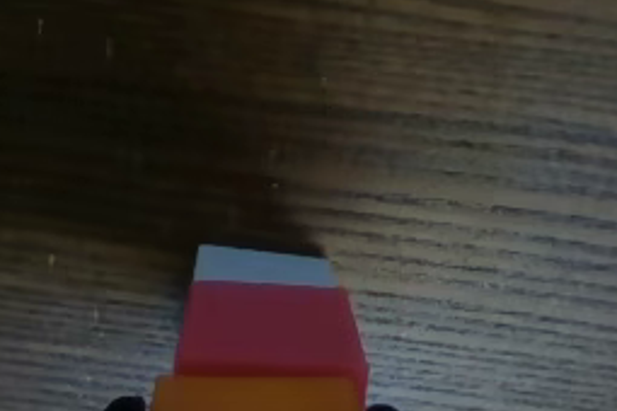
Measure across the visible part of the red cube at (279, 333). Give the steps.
Actual size ≈ 2.6 cm
Edge pixels: (184, 319), (358, 346)
Size in the image = √((358 − 184)² + (346 − 319)²) = 176 px
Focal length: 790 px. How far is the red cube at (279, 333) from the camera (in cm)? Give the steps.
Distance = focal length × actual size / size in the image = 790 × 2.6 / 176 = 11.7 cm
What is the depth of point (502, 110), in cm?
14.8
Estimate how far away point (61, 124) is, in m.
0.149
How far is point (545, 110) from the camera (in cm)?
14.8
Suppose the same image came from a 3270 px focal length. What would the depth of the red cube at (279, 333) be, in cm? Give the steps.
Distance = focal length × actual size / size in the image = 3270 × 2.6 / 176 = 48.3 cm
